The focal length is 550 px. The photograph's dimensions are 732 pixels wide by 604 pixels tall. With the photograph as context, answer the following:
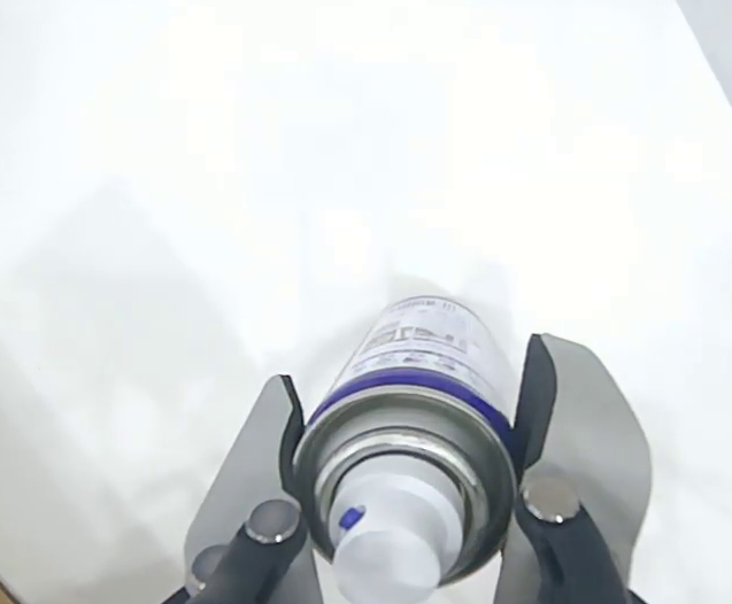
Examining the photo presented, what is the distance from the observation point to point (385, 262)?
0.197 m

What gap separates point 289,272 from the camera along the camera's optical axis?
0.676 feet

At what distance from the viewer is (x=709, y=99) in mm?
162

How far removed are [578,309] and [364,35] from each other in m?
0.113

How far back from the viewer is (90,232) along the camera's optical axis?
0.220 metres

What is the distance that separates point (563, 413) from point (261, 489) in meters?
0.053

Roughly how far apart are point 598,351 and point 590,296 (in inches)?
0.79

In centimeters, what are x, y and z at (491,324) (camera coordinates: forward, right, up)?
(19.3, 4.2, -1.0)

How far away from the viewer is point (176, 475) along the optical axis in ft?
0.776

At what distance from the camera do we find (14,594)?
0.272 m

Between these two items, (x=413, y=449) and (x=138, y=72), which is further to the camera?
(x=138, y=72)

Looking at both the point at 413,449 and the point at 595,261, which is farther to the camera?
the point at 595,261

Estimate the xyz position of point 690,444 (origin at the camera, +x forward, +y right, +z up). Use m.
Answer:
(0.186, 0.115, -0.053)

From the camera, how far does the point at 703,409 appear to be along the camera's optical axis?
0.182 m

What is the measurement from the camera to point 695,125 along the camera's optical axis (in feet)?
0.541

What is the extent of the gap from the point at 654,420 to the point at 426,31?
0.499 feet

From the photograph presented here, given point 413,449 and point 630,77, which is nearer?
point 413,449

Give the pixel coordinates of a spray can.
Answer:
(425, 349)
